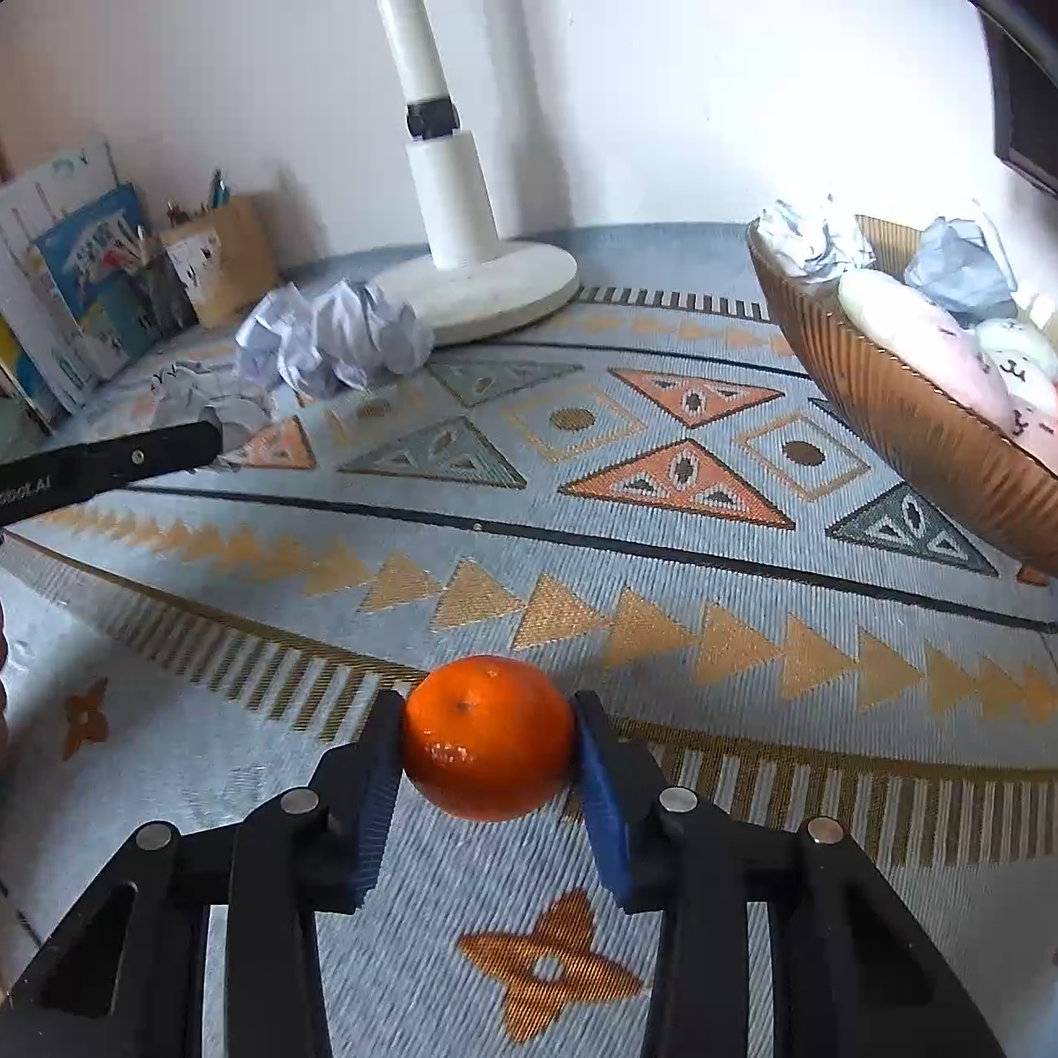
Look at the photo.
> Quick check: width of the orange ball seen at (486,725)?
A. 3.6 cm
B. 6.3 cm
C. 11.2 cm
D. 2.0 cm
A. 3.6 cm
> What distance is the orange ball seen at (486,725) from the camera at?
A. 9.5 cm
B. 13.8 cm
A. 9.5 cm
